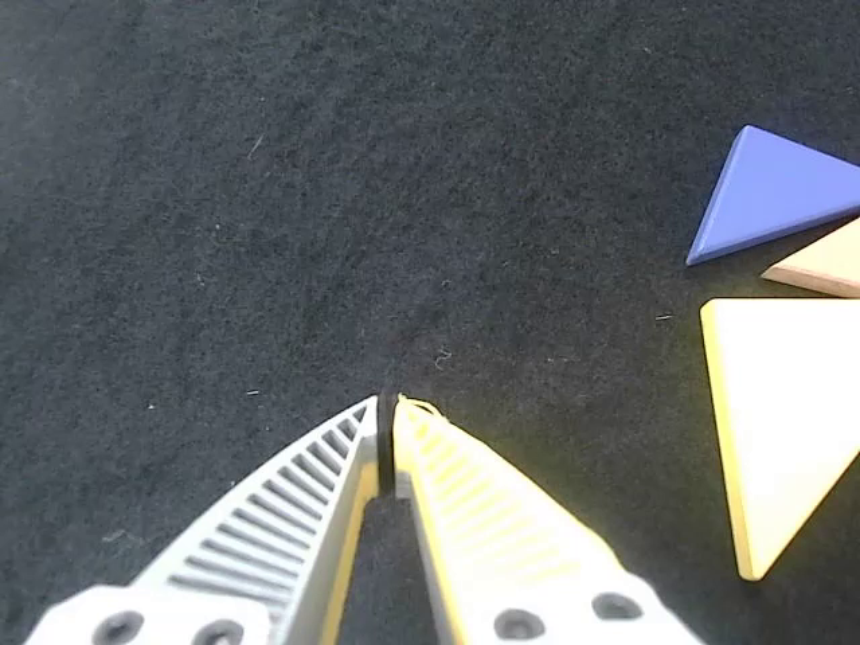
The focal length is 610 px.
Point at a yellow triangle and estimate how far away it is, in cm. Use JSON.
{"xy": [780, 418], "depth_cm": 14.3}
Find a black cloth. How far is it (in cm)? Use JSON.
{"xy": [270, 202], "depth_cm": 17.6}
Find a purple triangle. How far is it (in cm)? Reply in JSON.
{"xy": [780, 188], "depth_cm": 16.6}
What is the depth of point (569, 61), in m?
0.192
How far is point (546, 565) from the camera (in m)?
0.083
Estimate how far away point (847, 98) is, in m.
0.187
